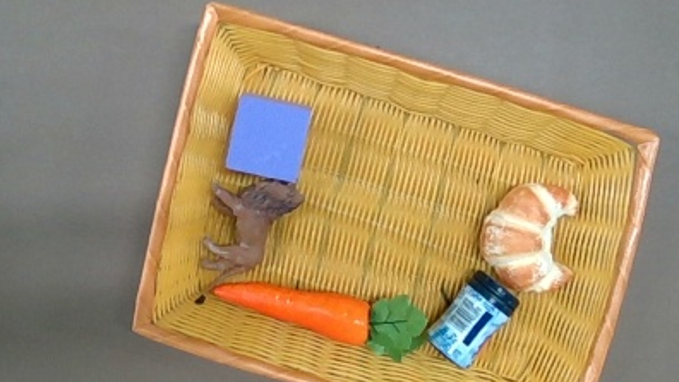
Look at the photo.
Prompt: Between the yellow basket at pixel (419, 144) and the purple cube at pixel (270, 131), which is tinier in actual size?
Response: purple cube

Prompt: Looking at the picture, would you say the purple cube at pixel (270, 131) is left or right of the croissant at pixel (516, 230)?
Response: left

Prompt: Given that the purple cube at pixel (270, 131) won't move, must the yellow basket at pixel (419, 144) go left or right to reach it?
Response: left

